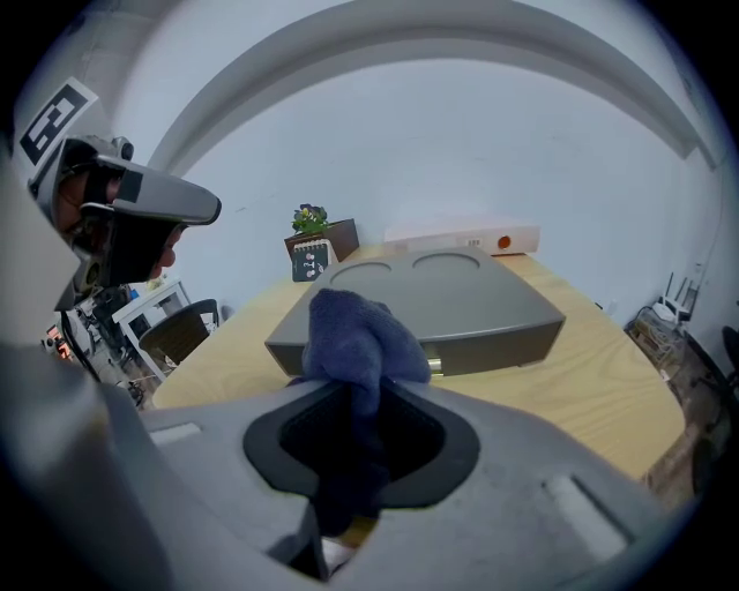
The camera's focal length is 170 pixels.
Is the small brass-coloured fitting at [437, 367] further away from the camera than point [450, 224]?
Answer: no
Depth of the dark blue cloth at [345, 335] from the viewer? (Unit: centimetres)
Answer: roughly 10.0 cm
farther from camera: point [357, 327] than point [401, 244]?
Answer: no
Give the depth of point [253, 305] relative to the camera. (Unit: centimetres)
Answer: roughly 33.3 cm
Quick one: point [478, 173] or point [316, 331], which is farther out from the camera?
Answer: point [478, 173]
